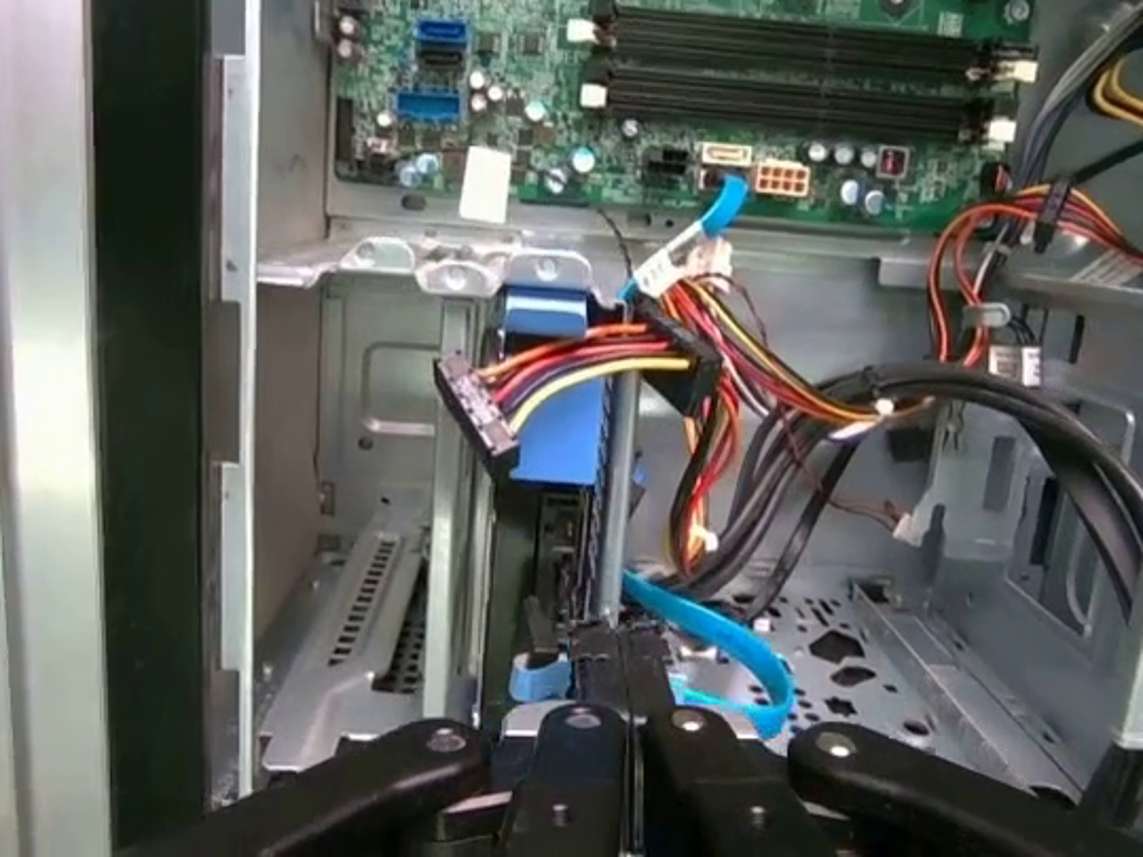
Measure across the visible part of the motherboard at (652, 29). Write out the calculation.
Real span: about 25.0 cm
Edges: (333, 22), (1027, 39)
Span in the image = sqrt((1027 - 333)^2 + (39 - 22)^2) = 694 px
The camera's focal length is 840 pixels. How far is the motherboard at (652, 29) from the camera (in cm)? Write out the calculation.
Distance from the camera = focal length * real span / span in the image = 840 * 25.0 / 694 = 30.3 cm
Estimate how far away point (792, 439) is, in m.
0.283
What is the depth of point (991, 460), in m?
0.287
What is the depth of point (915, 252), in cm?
32.4
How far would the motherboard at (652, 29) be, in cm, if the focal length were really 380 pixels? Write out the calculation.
Distance from the camera = focal length * real span / span in the image = 380 * 25.0 / 694 = 13.7 cm
